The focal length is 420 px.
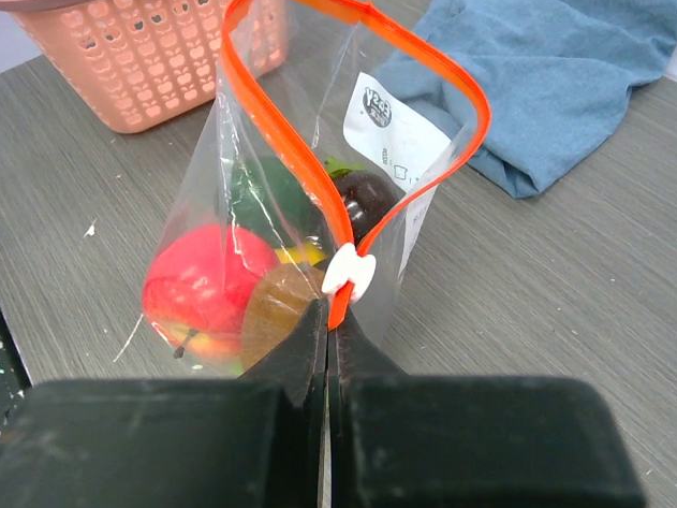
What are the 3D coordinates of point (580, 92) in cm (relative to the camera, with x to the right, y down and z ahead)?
(25.3, -16.8, 44.0)

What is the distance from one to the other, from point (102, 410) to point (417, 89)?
1.479ft

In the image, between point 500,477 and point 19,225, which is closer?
point 500,477

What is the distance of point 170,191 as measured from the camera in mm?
434

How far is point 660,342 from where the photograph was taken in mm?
333

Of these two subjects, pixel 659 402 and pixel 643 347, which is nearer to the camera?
pixel 659 402

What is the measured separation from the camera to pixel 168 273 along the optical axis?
0.720 feet

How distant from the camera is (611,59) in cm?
46.4

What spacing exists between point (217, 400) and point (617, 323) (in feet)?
1.286

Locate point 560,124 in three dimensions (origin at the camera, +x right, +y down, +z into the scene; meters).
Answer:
(0.226, -0.132, 0.429)

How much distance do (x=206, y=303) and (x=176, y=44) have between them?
0.320 m

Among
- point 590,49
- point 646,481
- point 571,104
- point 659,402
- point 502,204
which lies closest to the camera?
point 646,481

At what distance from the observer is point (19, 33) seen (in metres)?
0.562

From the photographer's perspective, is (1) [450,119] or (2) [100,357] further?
(1) [450,119]

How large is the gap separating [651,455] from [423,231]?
0.783 feet

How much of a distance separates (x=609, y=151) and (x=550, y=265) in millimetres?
158

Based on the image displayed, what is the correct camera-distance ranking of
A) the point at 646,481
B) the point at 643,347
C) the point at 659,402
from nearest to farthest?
the point at 646,481 → the point at 659,402 → the point at 643,347

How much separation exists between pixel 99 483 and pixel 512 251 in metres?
0.391

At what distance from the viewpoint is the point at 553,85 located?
44.7 cm

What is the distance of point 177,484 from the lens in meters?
0.029

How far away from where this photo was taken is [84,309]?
372 mm

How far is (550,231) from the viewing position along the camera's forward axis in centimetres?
38.8

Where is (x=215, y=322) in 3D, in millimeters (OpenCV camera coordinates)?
(-61, 34, 208)
